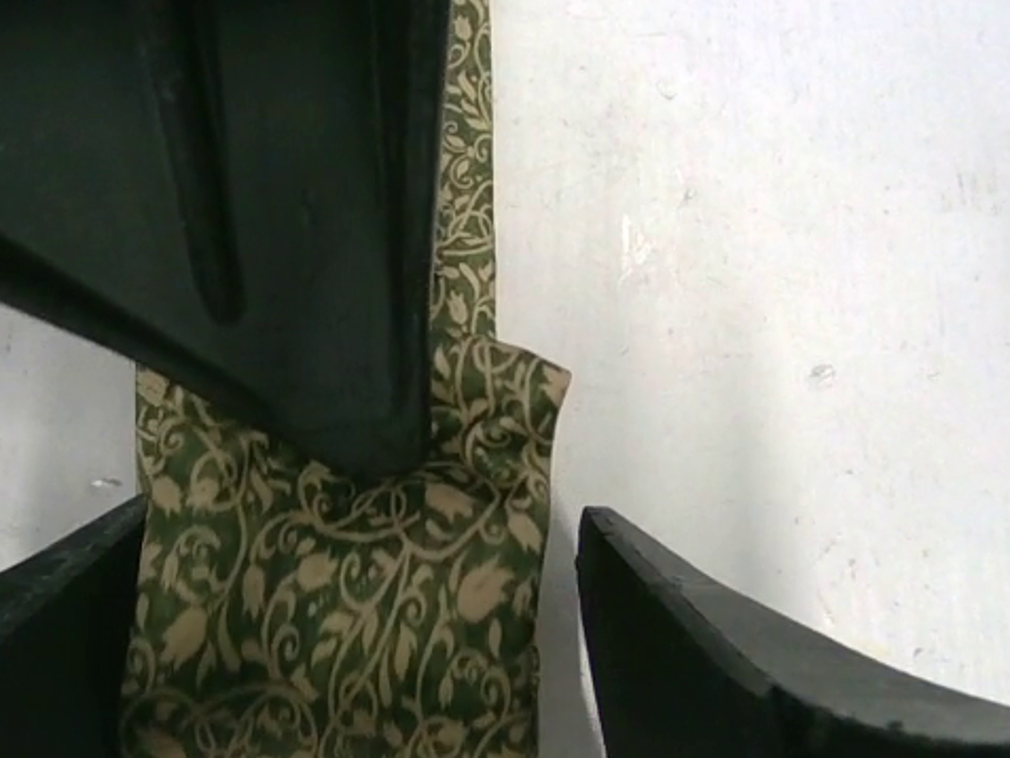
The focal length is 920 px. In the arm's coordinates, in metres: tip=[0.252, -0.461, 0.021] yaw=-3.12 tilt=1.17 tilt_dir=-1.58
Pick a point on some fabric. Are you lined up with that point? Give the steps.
Fabric: pixel (337, 606)
Spot straight below the gripper: (372, 521)
Offset right in the picture: about -0.005 m
Offset up in the picture: about -0.017 m
Picture right, in the arm's axes = (cos(yaw), sin(yaw)) = (cos(-3.12), sin(-3.12)) = (-1.000, -0.022)
Picture up, in the arm's axes = (-sin(yaw), cos(yaw)) = (0.022, -1.000)
Move = offset right * picture right + offset up * picture up = -0.005 * (-1.000, -0.022) + (-0.017) * (0.022, -1.000) = (0.005, 0.017) m
New position = tip + move = (0.252, -0.461) + (0.005, 0.017) = (0.257, -0.444) m
Distance to move = sqrt(0.005^2 + 0.017^2) = 0.018 m
Lined up (within 0.02 m)? 0.018 < 0.02, so yes
